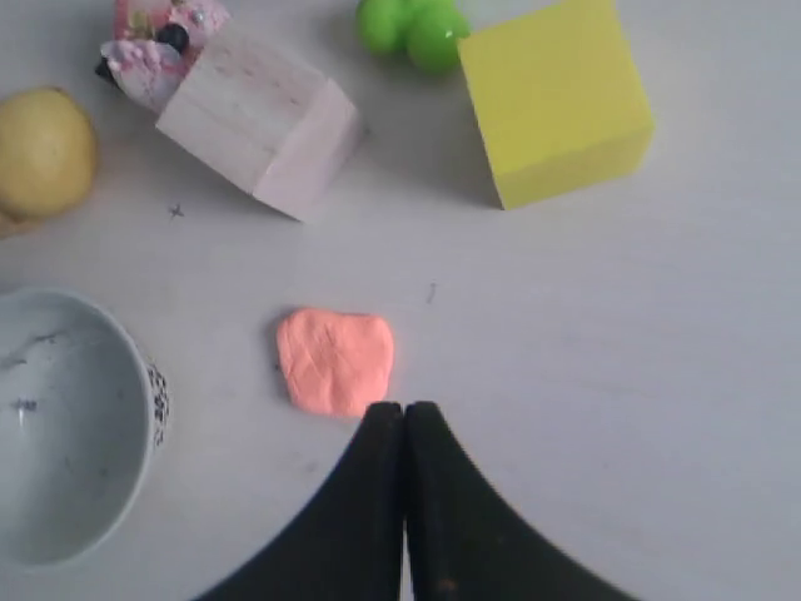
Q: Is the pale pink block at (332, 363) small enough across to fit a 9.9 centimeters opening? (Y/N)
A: Y.
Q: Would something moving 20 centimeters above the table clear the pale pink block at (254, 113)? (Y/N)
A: Y.
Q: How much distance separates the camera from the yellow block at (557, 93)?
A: Looks like 24.0 centimeters.
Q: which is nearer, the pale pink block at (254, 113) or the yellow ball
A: The pale pink block, by the look of it.
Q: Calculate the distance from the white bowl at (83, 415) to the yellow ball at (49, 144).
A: Roughly 14.2 centimeters.
